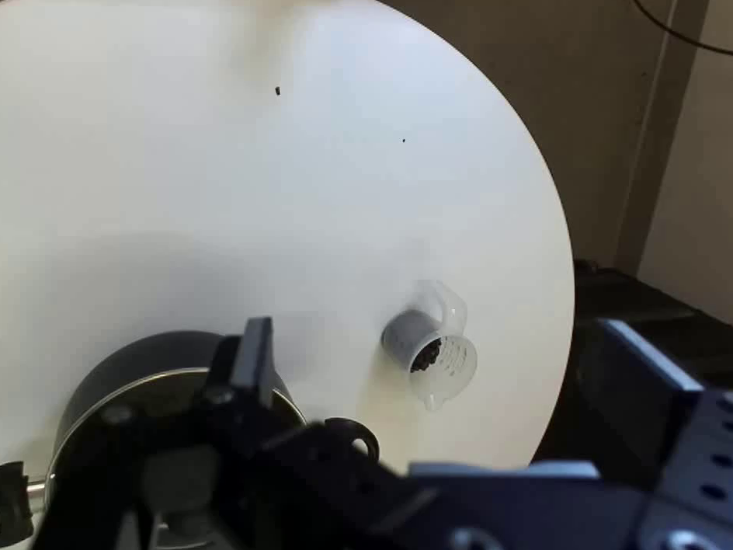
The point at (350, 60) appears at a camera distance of 21.8 in.
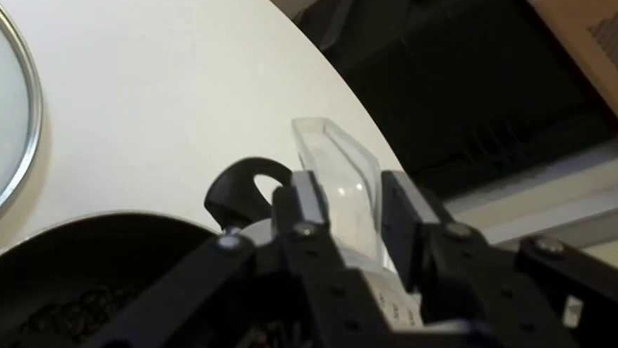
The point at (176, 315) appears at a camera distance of 3.8 in.
